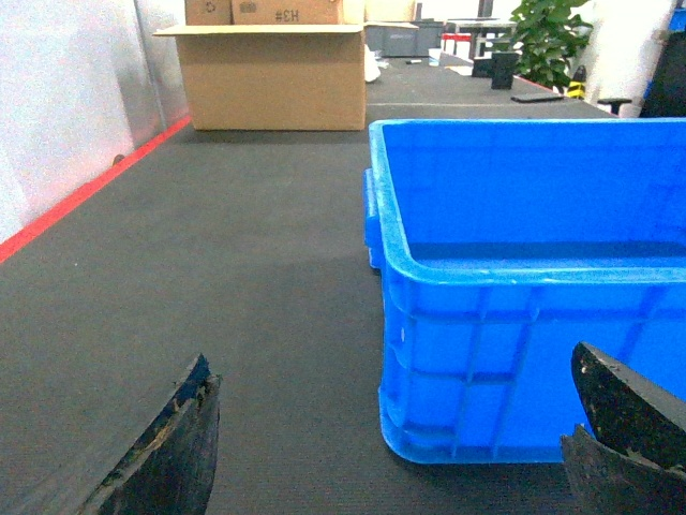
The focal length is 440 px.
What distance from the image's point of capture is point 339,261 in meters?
0.564

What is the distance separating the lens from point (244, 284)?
52.1cm

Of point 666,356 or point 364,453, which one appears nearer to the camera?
point 666,356

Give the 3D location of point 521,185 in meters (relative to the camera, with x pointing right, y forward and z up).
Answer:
(0.203, 0.521, 0.098)

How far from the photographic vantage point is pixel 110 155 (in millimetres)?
922

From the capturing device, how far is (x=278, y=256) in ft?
1.903

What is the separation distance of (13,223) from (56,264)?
0.191m

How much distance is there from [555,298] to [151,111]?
1.135 m

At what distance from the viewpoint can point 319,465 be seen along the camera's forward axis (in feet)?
1.036

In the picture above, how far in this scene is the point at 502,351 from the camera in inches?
9.92

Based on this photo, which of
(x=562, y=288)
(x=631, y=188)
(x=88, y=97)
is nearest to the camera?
(x=562, y=288)

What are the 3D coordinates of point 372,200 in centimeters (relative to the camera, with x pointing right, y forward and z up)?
(1.5, 34.7, 5.3)

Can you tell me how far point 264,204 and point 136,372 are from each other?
0.391 meters

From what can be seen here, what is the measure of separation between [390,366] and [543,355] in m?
0.098

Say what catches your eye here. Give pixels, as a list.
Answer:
- big open cardboard carton (273, 75)

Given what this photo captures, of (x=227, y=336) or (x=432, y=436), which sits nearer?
(x=432, y=436)

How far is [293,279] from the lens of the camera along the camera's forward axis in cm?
53.0

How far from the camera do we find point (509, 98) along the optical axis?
1508 mm
